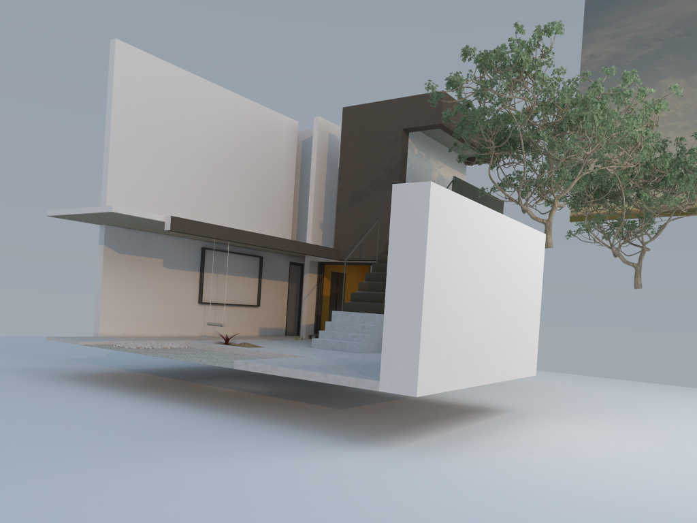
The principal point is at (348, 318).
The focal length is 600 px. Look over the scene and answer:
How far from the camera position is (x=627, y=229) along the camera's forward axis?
1834 centimetres

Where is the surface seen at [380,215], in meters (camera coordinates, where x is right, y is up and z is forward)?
(0.76, 2.42, 14.14)

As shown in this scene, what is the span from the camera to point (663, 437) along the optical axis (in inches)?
340

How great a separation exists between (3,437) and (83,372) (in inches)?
217

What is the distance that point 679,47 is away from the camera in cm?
2108

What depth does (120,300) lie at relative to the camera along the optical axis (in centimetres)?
1210

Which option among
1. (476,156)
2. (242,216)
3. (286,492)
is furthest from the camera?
(242,216)

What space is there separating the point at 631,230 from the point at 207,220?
1101cm

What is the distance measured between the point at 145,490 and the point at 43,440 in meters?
2.04

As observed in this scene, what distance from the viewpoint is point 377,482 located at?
547 cm

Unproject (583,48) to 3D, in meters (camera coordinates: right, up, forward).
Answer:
(9.21, 10.58, 23.53)

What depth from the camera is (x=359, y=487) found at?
207 inches

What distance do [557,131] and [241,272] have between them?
7819 mm

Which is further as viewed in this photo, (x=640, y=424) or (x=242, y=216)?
(x=242, y=216)

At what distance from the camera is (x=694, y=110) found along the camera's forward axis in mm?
20650

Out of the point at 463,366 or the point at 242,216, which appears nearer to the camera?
the point at 463,366

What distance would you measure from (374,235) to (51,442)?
9.46 metres

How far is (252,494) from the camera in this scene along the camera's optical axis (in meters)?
4.91

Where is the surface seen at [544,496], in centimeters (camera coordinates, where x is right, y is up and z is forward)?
(175, -159, 538)

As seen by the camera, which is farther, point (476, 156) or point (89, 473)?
point (476, 156)

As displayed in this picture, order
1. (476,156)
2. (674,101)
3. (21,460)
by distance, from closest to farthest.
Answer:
(21,460)
(476,156)
(674,101)

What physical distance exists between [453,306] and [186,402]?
4307 millimetres

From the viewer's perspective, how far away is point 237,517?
4.35 meters
